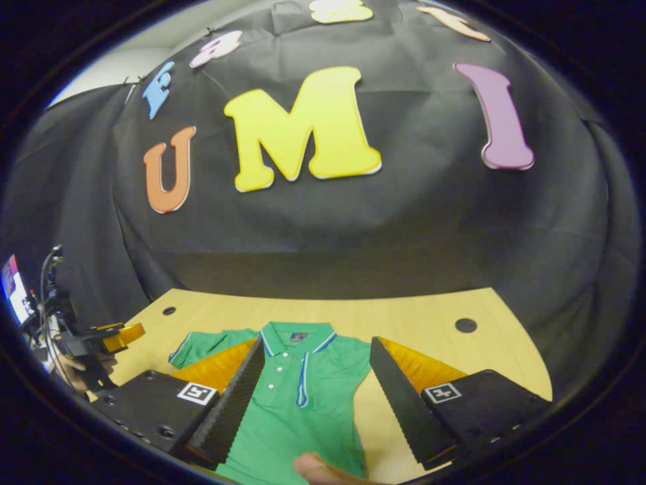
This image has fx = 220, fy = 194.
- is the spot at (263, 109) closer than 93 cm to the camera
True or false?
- True.
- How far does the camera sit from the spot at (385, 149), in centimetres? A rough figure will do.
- 38 cm.
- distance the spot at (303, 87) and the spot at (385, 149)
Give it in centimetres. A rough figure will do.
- 26 cm.
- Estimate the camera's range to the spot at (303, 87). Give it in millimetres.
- 379 mm.
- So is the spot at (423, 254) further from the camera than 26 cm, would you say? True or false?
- True.
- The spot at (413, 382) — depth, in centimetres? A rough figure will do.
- 8 cm.
